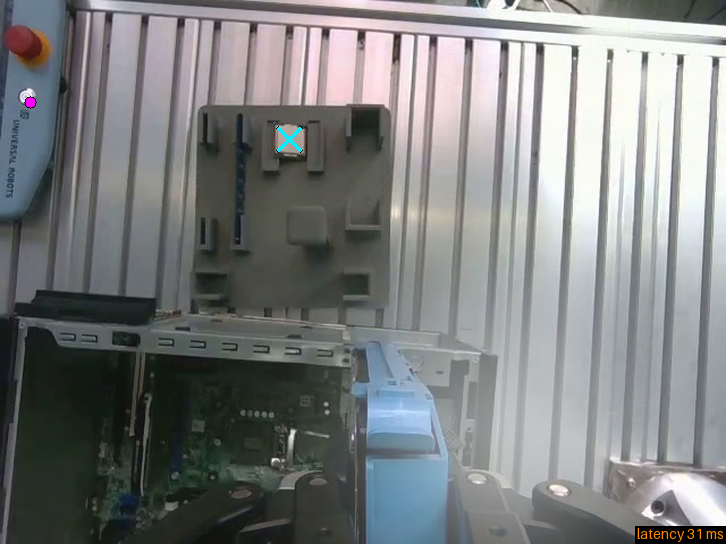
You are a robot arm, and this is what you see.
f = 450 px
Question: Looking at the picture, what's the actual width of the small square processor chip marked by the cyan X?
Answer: about 3.2 cm

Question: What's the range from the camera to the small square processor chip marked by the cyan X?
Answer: about 47.2 cm

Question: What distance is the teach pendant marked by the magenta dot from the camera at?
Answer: about 45.2 cm

